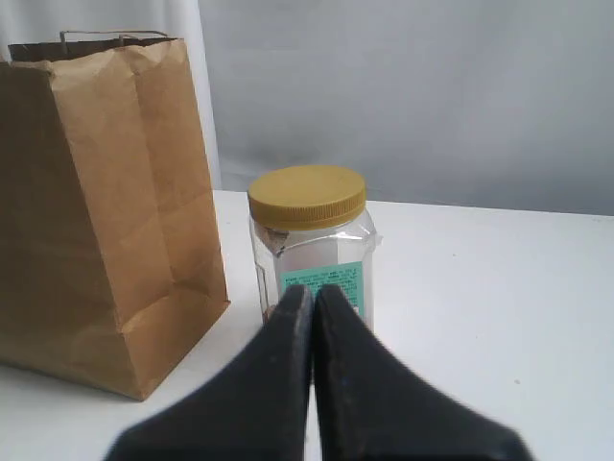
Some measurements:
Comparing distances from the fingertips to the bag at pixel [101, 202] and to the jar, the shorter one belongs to the jar.
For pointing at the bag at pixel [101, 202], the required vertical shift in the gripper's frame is down.
